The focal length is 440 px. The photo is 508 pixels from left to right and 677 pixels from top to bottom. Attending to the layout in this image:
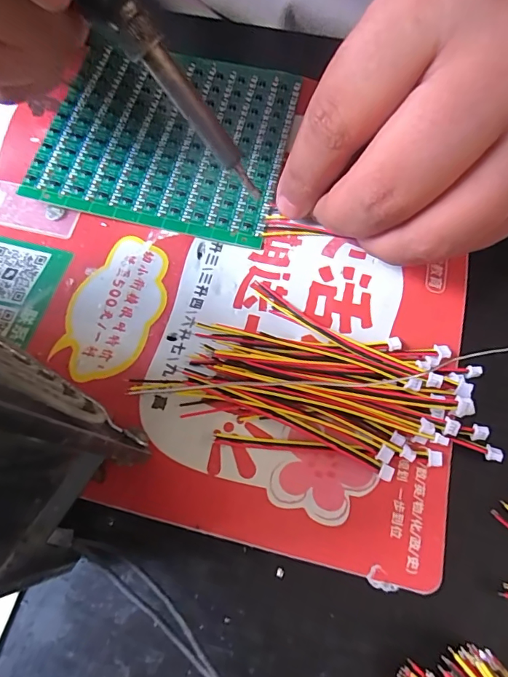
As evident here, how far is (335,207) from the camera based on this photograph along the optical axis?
0.14 metres

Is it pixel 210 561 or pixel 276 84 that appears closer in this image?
pixel 210 561

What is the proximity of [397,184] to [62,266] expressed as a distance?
12.5cm

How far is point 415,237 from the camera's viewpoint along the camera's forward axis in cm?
13.1

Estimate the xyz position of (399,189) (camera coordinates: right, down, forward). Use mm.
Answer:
(40, -41, 121)

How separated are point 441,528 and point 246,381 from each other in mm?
75

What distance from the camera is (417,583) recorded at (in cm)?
13.0

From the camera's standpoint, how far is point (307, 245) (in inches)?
6.82

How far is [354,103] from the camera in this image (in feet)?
0.40

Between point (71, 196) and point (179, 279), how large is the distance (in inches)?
2.25

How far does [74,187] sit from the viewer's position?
0.18 metres

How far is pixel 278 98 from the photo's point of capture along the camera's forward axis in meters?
0.20

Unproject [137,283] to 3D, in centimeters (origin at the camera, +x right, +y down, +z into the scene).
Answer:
(-4.5, -2.1, 17.0)

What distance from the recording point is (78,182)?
7.13 inches

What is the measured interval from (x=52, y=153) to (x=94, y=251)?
0.05 m

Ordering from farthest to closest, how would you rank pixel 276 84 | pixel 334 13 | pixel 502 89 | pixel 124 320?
1. pixel 334 13
2. pixel 276 84
3. pixel 124 320
4. pixel 502 89

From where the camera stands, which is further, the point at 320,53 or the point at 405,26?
the point at 320,53

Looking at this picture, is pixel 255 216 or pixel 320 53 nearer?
pixel 255 216

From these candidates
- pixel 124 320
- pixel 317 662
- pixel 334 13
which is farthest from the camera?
pixel 334 13

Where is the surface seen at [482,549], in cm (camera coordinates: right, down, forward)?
(7.2, 6.6, 13.9)

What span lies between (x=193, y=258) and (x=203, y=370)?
0.05 metres

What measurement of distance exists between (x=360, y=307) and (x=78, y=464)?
10.8 cm

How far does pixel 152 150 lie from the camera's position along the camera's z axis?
189mm
